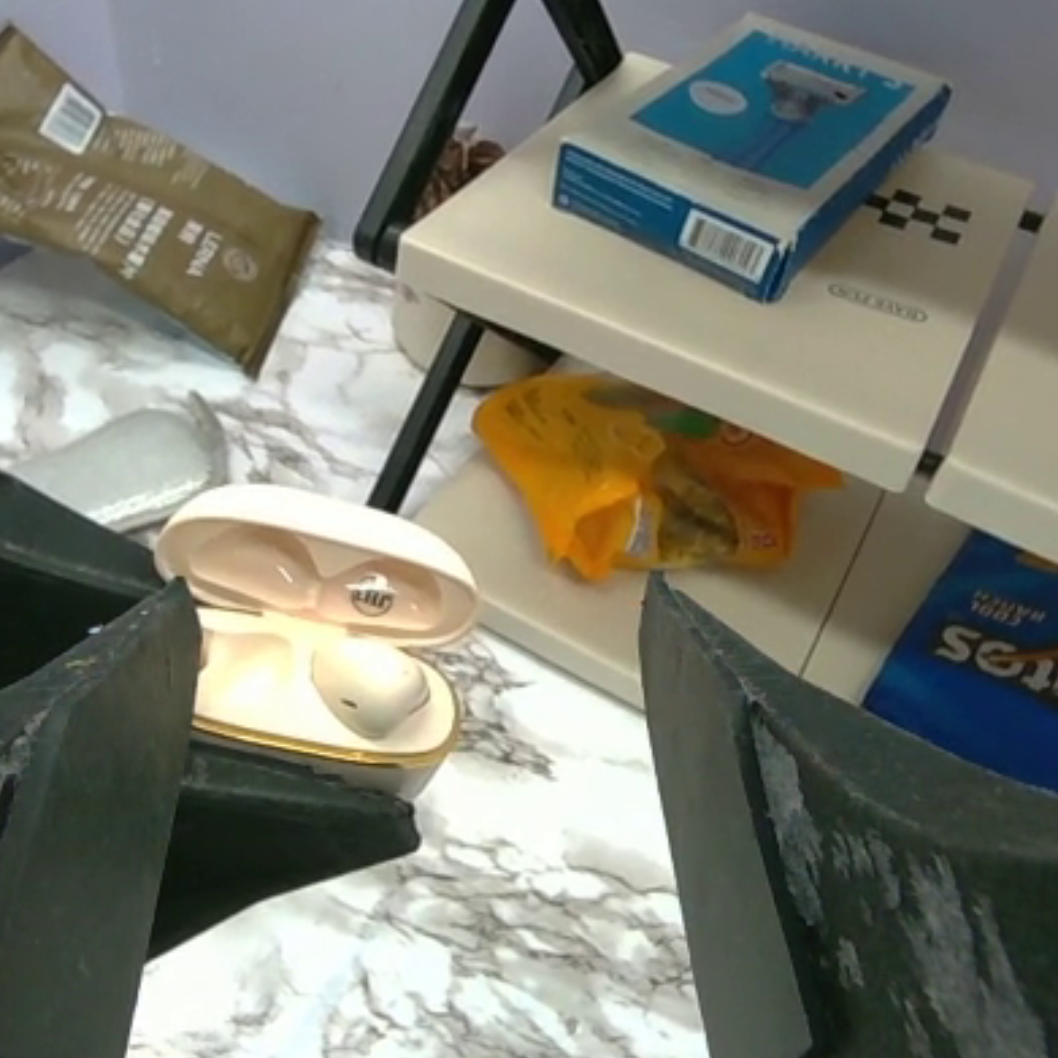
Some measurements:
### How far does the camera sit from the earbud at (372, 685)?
161 millimeters

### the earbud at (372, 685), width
17 millimeters

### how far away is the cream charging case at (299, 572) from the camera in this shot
173 millimeters

